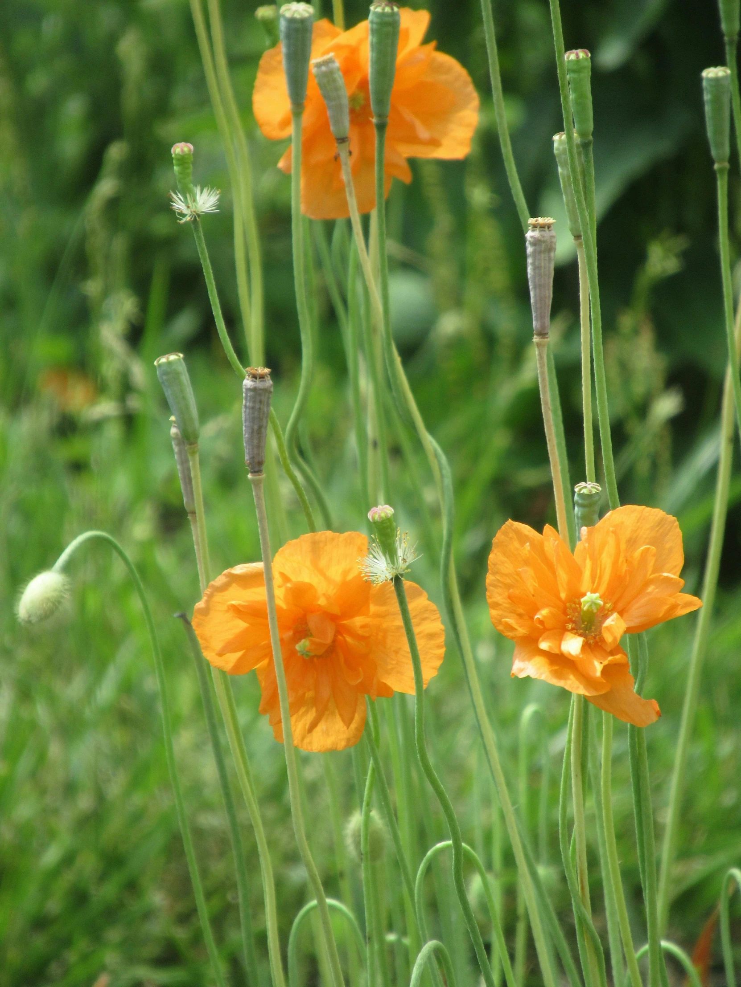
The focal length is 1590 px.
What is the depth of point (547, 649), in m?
0.301
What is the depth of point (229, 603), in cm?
31.2
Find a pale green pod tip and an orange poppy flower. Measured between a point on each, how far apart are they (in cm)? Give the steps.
Pale green pod tip: pixel (717, 112), depth ≈ 33.4 cm
Orange poppy flower: pixel (319, 636), depth ≈ 32.4 cm
Gap across the image ≈ 13.8 cm
Depth gap = 33.4 − 32.4 = 1.0 cm
Straight-line distance = √(gap across the image² + depth gap²) = √(13.8² + 1.0²) = 13.8 cm
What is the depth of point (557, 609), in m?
0.311
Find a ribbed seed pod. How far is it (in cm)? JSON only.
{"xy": [541, 271], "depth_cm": 30.3}
